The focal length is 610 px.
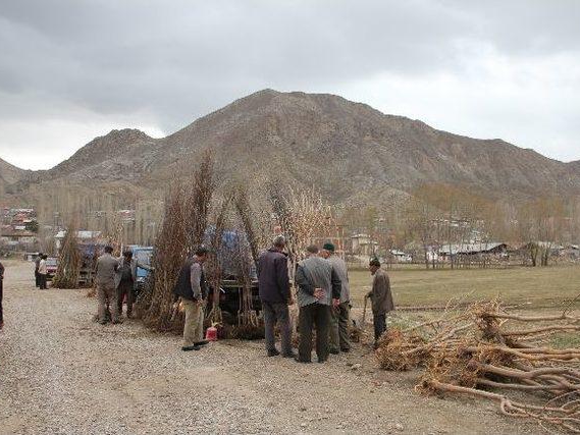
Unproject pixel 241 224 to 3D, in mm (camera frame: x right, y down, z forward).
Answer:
(-1006, 147, 12537)

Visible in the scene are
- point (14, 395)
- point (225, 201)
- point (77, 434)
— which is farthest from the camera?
point (225, 201)

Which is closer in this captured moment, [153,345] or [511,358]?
[511,358]

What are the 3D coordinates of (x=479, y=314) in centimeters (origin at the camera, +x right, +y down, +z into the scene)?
(257, 131, 822)

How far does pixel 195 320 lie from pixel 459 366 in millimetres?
4497

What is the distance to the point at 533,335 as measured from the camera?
339 inches

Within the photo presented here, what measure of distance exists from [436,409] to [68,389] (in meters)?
4.39

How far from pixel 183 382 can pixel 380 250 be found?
7248 cm

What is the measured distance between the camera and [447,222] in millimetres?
78312

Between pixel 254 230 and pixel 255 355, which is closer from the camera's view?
pixel 255 355

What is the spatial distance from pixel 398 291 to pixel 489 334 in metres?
19.8

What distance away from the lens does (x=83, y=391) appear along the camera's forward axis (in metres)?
7.38

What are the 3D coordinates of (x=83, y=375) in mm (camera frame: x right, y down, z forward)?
(-2795, 2135, 8262)

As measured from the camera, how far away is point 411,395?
7369 millimetres

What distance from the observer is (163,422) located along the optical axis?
6165 millimetres

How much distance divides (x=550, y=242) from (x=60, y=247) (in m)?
67.0

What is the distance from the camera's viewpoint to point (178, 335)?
11778 millimetres

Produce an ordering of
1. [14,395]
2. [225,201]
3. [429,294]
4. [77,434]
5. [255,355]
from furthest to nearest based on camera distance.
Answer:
[429,294] > [225,201] > [255,355] > [14,395] > [77,434]

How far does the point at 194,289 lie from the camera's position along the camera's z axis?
10.3 meters

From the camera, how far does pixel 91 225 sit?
59781 mm

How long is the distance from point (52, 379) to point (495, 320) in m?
5.99

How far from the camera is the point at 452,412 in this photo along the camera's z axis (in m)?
6.68

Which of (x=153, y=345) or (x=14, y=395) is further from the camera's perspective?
(x=153, y=345)
